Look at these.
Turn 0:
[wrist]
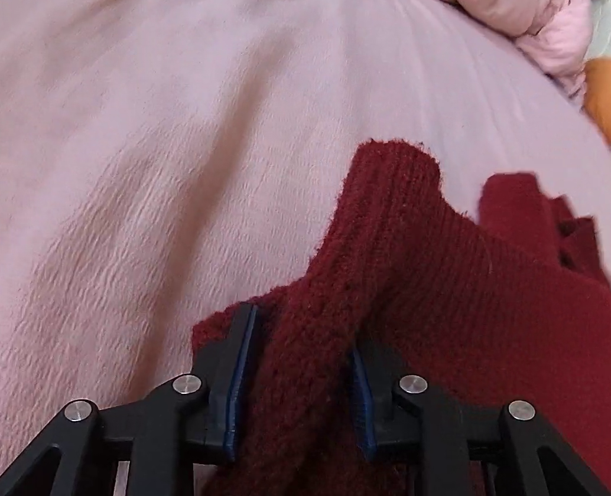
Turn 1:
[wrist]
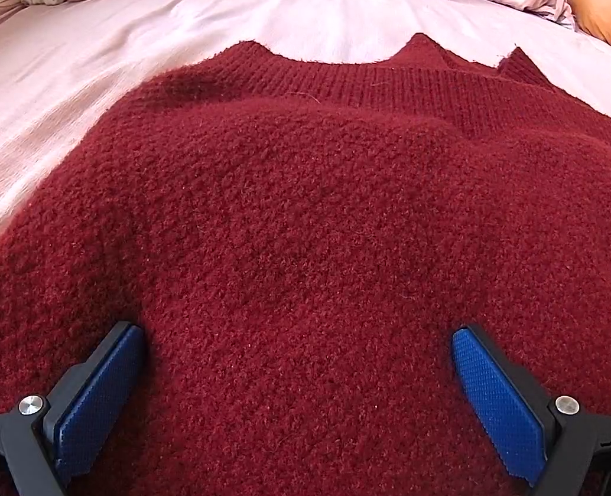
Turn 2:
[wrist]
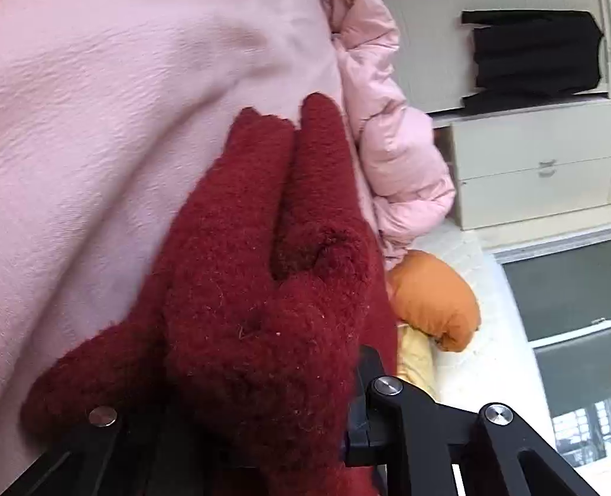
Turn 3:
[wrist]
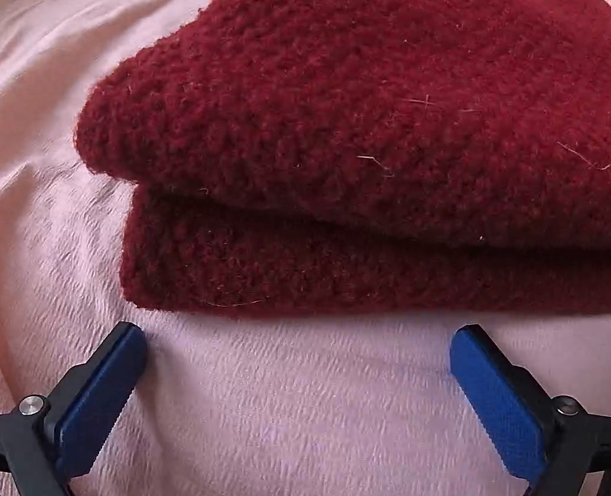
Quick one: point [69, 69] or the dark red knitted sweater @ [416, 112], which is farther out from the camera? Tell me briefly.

Point [69, 69], it's more distant.

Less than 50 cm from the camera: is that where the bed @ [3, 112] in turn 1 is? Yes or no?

Yes.

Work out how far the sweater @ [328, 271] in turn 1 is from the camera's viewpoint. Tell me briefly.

Its depth is about 11.7 cm.

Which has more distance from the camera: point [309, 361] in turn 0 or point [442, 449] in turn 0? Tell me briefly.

I'd go with point [309, 361] in turn 0.

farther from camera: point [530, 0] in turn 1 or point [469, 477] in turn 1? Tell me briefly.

Point [530, 0] in turn 1 is farther.

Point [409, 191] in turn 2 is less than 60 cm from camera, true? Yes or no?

No.

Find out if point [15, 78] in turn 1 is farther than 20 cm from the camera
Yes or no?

Yes.

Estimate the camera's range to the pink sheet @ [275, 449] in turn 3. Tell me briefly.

It's roughly 8.9 cm from the lens.

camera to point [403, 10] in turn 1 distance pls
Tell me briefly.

Depth: 44.2 cm.

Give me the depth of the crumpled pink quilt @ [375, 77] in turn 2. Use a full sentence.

The crumpled pink quilt @ [375, 77] in turn 2 sits about 82.9 cm away.

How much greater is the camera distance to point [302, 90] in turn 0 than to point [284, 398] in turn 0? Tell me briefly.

It's 10.2 cm farther away.

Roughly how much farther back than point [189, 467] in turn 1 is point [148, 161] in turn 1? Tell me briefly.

4.1 cm, approximately.

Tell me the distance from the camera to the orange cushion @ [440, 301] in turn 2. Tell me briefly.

109.2 cm.

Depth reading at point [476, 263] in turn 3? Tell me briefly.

Around 9.6 cm.

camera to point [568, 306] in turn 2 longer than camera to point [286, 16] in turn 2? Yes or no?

Yes.

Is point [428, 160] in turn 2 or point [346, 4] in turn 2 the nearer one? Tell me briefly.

Point [346, 4] in turn 2 is nearer.

